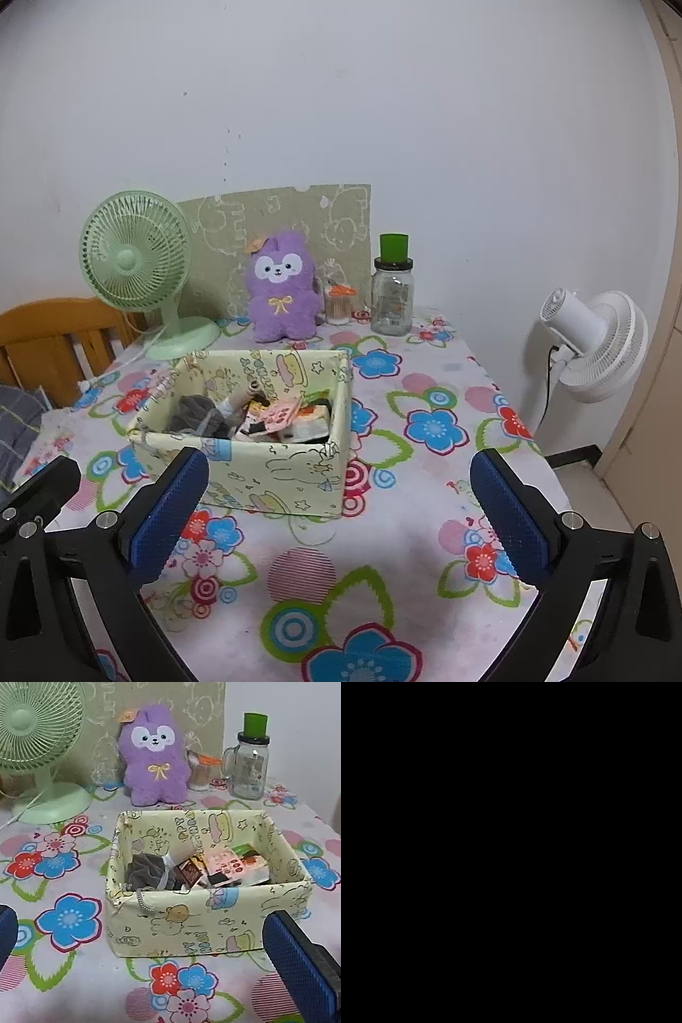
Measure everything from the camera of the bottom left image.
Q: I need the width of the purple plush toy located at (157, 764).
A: The real width of the purple plush toy located at (157, 764) is roughly 0.127m.
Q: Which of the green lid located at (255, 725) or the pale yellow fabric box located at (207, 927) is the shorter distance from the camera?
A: Between the green lid located at (255, 725) and the pale yellow fabric box located at (207, 927), the one closer to the camera is the pale yellow fabric box.
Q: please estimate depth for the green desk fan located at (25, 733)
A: The scene depth at the green desk fan located at (25, 733) is 0.426m.
